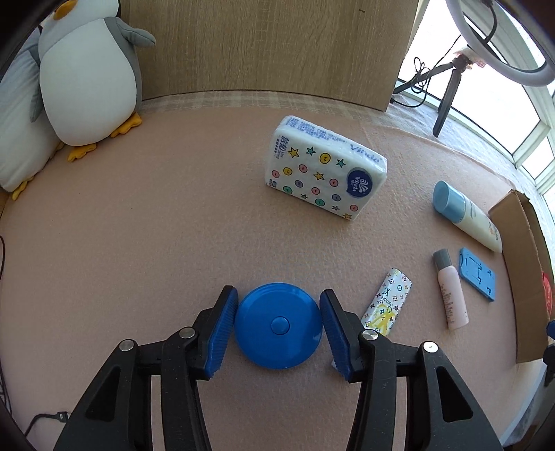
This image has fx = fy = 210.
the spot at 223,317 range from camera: 3.6 inches
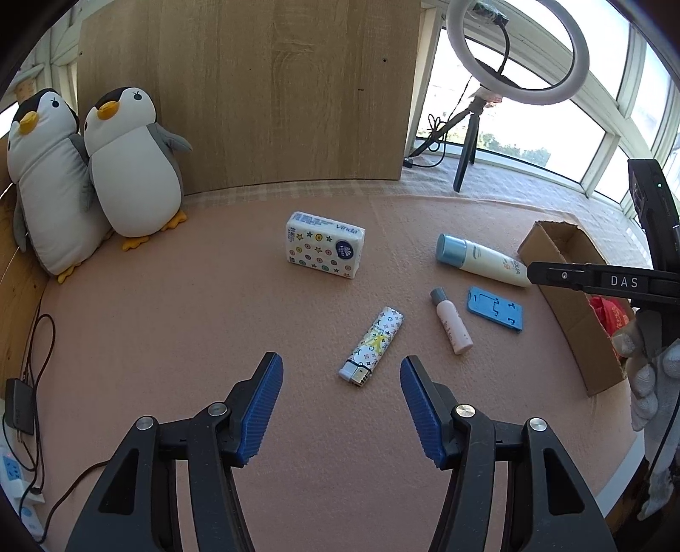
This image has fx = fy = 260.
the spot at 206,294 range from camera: 9.6 inches
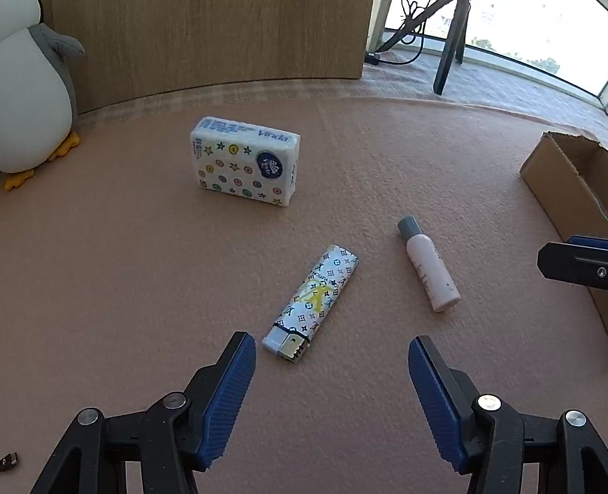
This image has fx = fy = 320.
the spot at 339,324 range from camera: 7.5 inches
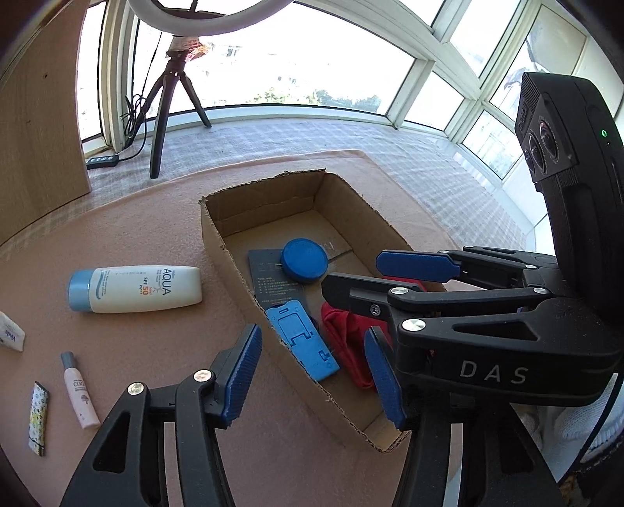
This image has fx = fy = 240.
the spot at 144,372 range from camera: 6.0 inches
